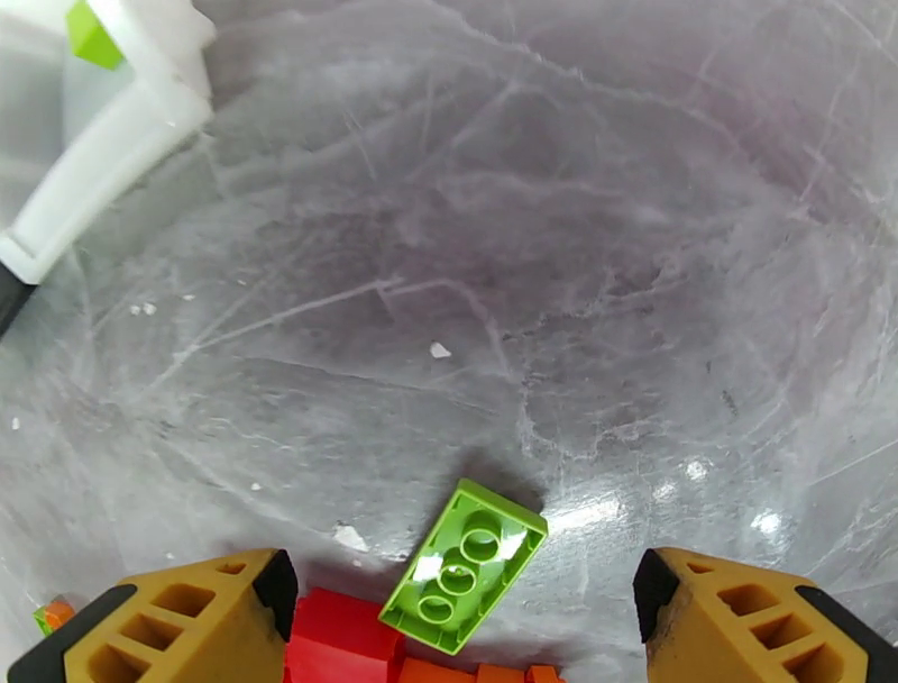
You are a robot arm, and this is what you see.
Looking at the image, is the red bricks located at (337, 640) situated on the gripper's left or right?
left
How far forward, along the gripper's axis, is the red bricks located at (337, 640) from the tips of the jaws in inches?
about 0.5 inches
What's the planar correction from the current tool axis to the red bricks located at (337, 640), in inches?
1.8 inches left, 2.6 inches down
